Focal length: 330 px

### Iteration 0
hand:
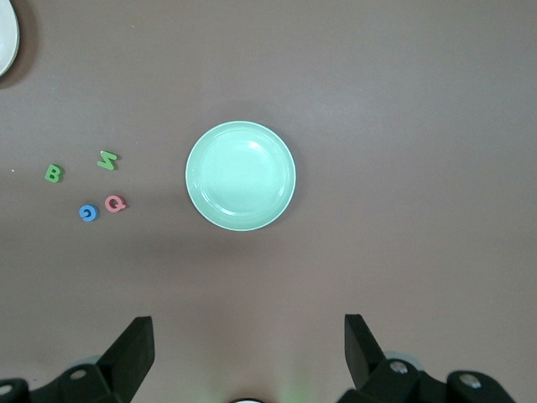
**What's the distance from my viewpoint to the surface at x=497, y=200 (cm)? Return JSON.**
{"estimate_cm": 60.8}


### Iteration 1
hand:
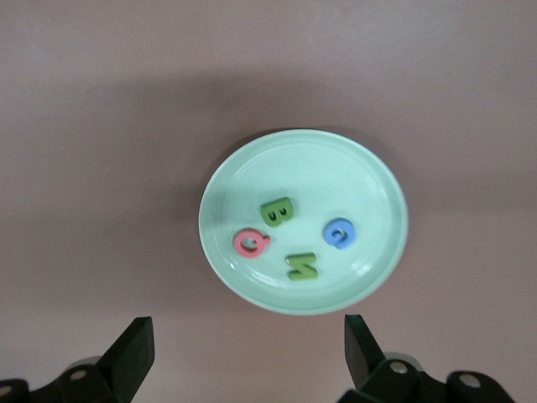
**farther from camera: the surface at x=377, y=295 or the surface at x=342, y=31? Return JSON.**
{"estimate": "surface at x=377, y=295"}

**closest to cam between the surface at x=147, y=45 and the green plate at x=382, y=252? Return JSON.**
{"estimate": "surface at x=147, y=45"}

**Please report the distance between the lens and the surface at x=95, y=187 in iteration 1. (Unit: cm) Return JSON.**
{"estimate_cm": 33.6}

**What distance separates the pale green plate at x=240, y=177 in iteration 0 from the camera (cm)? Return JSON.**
{"estimate_cm": 60.6}


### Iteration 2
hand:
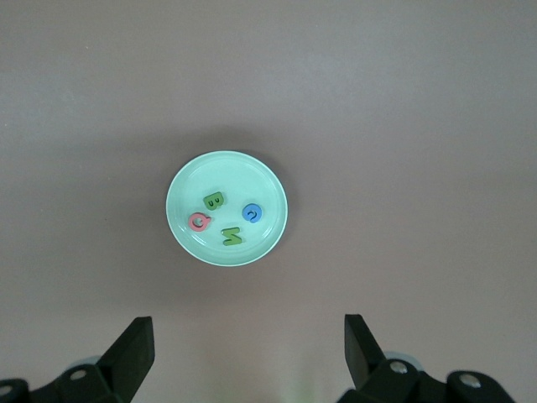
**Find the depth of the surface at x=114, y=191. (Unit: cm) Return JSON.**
{"estimate_cm": 54.5}

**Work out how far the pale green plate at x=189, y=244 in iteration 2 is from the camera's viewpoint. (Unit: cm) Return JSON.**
{"estimate_cm": 55.2}

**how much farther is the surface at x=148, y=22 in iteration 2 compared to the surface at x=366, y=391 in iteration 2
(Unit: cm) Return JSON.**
{"estimate_cm": 38.4}

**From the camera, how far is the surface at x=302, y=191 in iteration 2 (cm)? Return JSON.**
{"estimate_cm": 54.8}

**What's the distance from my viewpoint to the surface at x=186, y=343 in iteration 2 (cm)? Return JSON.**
{"estimate_cm": 63.0}

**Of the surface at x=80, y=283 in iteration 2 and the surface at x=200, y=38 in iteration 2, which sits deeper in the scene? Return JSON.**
{"estimate": "surface at x=80, y=283 in iteration 2"}

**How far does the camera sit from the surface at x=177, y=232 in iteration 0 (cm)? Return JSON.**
{"estimate_cm": 62.8}

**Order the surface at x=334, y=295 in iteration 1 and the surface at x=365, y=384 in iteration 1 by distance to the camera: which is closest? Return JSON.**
{"estimate": "surface at x=365, y=384 in iteration 1"}

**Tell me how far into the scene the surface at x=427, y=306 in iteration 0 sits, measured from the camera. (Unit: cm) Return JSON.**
{"estimate_cm": 64.6}

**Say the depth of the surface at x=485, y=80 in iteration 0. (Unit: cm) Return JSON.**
{"estimate_cm": 57.2}

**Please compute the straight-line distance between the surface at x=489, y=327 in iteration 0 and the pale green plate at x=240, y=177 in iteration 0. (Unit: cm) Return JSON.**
{"estimate_cm": 58.4}

